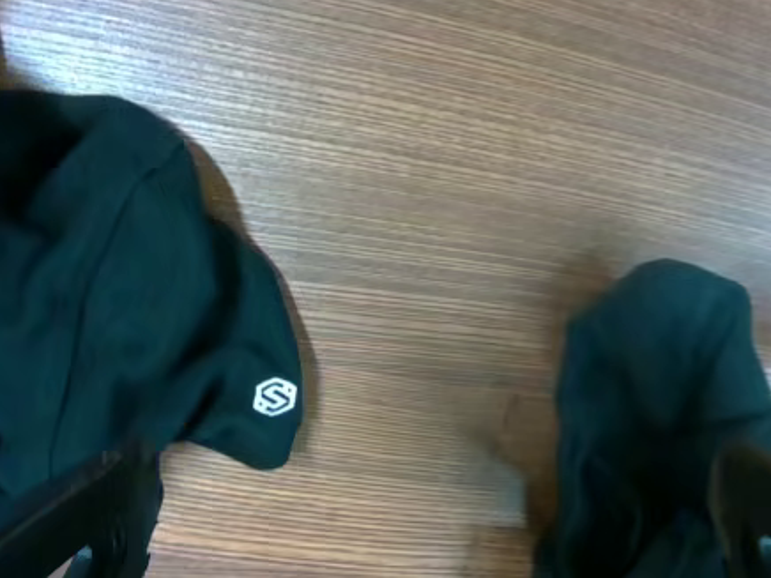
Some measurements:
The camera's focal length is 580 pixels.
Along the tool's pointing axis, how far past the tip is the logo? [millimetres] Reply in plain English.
Approx. 132 mm.
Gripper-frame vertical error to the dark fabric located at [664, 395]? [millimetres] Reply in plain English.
Move the gripper 122 mm down.
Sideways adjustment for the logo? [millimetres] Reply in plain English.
Looks like 72 mm left.
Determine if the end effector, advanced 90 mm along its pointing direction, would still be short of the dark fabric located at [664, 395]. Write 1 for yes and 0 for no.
1
